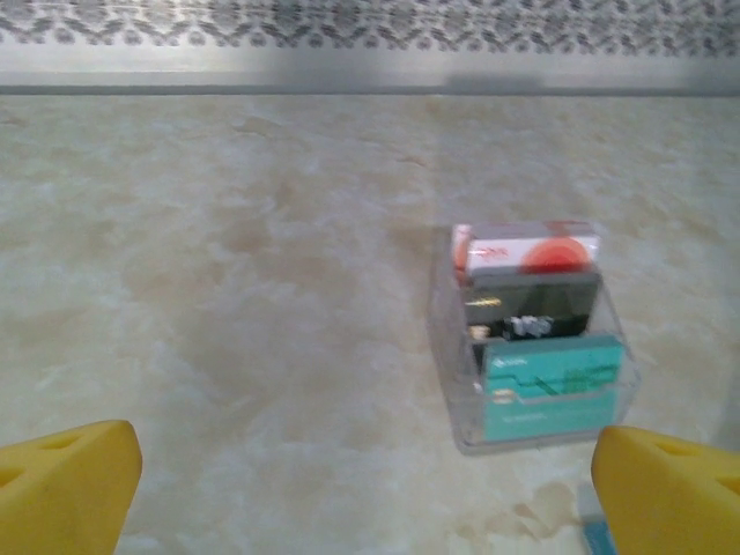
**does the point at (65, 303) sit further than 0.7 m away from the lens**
no

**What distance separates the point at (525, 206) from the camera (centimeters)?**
approx. 42 cm

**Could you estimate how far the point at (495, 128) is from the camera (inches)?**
approx. 19 in

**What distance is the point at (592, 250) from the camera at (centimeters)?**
approx. 29 cm

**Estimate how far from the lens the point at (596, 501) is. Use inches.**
approx. 10 in

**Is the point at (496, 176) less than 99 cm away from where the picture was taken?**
yes

